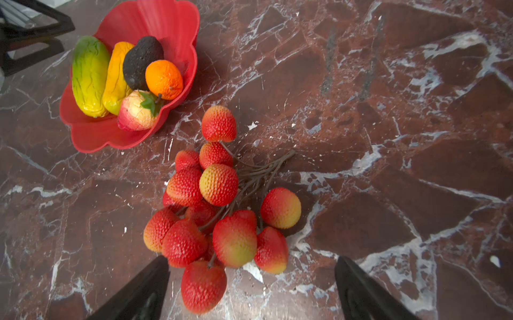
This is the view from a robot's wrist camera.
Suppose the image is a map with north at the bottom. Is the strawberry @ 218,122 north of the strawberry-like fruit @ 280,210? no
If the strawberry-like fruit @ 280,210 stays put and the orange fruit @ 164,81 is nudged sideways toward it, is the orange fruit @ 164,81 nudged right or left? right
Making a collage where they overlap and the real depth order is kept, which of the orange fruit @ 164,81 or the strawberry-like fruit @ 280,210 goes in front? the strawberry-like fruit
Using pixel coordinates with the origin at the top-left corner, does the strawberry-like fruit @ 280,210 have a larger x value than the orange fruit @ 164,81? yes
